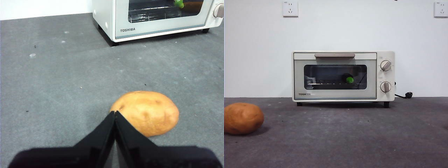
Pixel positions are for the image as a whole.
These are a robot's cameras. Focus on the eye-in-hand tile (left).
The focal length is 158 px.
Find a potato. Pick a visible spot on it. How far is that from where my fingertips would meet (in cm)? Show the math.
Where the fingertips would meet: pixel (115, 122), depth: about 12.3 cm
Potato: pixel (147, 112), depth: about 19.4 cm
Forward = object depth - fingertip depth = 19.4 - 12.3 = 7.1 cm
Right of the fingertips: about 3.9 cm
Down from the fingertips: about 0.5 cm
Straight-line distance = sqrt(forward^2 + right^2 + down^2) = sqrt(7.1^2 + 3.9^2 + 0.5^2) = 8.1 cm
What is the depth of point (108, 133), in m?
0.094
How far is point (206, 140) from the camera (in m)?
0.228
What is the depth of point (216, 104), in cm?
28.1
